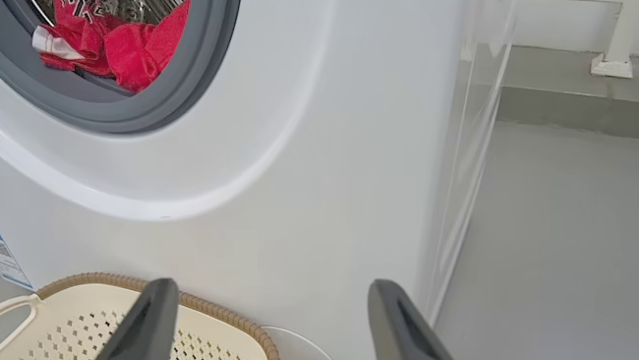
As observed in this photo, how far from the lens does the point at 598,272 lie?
0.717 m

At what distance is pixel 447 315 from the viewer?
64.5cm

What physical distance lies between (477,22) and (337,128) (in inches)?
3.75

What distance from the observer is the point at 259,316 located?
45.2cm

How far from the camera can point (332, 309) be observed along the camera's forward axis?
0.406m

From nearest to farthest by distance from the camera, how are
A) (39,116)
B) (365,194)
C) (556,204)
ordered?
1. (365,194)
2. (39,116)
3. (556,204)

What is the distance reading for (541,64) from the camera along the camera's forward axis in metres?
1.193

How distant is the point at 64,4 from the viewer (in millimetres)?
484

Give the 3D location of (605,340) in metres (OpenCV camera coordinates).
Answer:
(0.349, 0.198, 0.612)

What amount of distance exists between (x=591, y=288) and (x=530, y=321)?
0.376 feet

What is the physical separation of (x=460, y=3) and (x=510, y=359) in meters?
0.476

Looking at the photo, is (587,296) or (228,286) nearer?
(228,286)

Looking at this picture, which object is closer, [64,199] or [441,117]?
[441,117]

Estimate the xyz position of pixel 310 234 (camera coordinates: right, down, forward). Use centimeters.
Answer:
(-0.8, 4.2, 37.0)

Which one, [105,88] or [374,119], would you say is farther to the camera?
[105,88]

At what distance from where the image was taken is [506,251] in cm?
75.9

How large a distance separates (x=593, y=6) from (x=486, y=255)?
72.6 centimetres

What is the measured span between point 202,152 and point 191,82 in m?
0.060

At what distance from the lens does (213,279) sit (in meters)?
0.449

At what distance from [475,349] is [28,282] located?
61.8 centimetres

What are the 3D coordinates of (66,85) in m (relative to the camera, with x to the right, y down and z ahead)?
(-0.244, -0.092, 0.456)

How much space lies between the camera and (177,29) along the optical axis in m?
0.427

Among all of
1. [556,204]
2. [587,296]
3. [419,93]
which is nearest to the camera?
[419,93]
